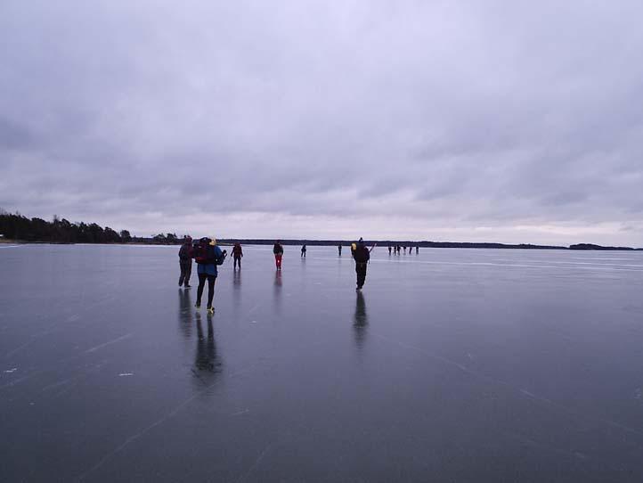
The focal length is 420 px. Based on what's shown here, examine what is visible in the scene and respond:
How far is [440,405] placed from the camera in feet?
13.6

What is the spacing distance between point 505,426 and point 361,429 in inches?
51.1

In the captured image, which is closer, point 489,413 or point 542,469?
point 542,469

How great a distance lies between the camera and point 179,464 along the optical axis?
308 cm

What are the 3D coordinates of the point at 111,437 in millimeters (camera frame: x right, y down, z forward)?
(-1734, 1616, 3461)

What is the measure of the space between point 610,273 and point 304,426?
29993 mm

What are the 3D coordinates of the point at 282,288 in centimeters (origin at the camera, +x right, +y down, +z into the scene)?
(-130, 157, 1403)

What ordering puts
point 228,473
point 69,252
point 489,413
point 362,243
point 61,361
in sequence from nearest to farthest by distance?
point 228,473 → point 489,413 → point 61,361 → point 362,243 → point 69,252

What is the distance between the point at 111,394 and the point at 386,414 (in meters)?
2.83

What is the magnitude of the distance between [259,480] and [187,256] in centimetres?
1112

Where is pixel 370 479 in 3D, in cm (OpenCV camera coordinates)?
(34, 167, 293)

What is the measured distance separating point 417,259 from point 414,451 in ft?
137

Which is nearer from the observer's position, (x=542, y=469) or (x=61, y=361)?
(x=542, y=469)

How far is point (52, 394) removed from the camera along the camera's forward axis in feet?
14.2

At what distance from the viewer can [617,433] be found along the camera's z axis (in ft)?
11.9

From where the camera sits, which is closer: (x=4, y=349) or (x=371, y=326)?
(x=4, y=349)

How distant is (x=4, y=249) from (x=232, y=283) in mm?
59211

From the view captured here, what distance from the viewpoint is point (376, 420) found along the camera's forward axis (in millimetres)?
3799

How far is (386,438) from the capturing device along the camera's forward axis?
346 cm

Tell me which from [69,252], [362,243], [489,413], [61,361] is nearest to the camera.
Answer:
[489,413]

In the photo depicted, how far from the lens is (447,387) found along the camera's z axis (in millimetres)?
4668

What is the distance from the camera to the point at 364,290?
1405 cm

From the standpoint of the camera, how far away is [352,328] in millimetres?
7664
